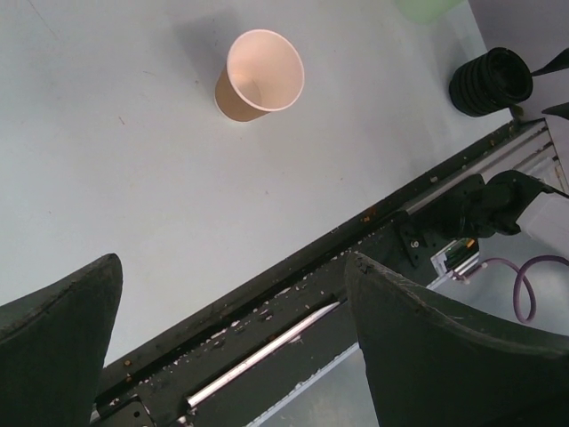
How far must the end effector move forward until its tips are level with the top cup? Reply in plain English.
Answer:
About 0.355 meters, forward only.
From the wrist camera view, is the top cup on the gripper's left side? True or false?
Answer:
False.
